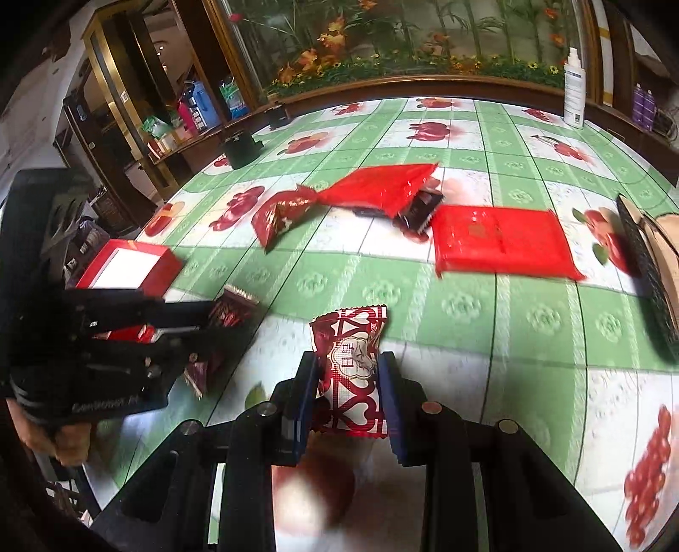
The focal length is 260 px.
**Question:** How far from the camera would you say the red-and-white heart-patterned candy located at (351, 370) is?
A) 4 centimetres B) 6 centimetres C) 11 centimetres D) 2 centimetres
**Answer:** C)

**Question:** Give the depth of the green checked tablecloth located at (467, 306) relative to the camera.
A) 14 centimetres B) 5 centimetres C) 8 centimetres
**Answer:** A)

**Question:** So how far away from us is the red box located at (128, 268) in this picture?
A) 27 centimetres B) 10 centimetres C) 17 centimetres
**Answer:** A)

